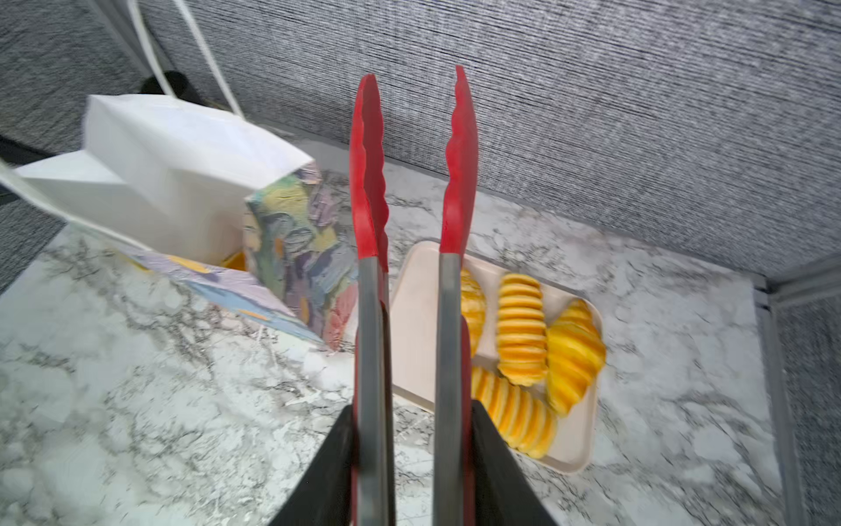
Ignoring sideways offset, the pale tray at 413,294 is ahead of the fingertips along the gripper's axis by 32 cm.
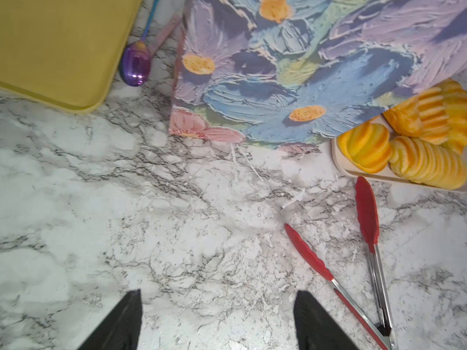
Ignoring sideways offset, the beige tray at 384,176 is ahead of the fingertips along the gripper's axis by 29 cm.
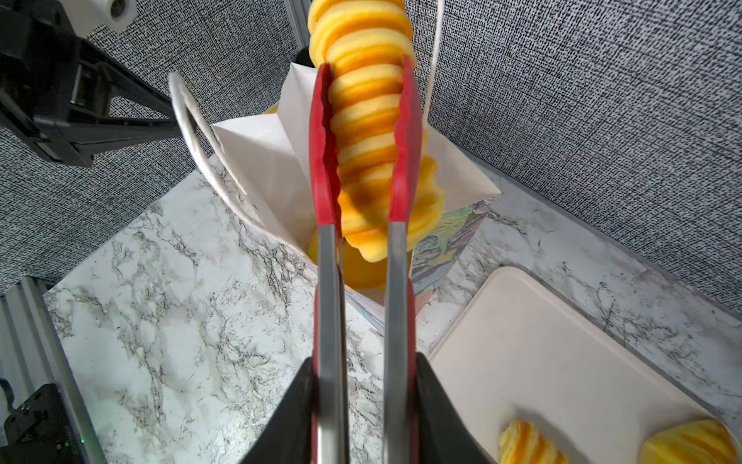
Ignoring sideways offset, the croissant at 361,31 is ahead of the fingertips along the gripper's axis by 8 cm.
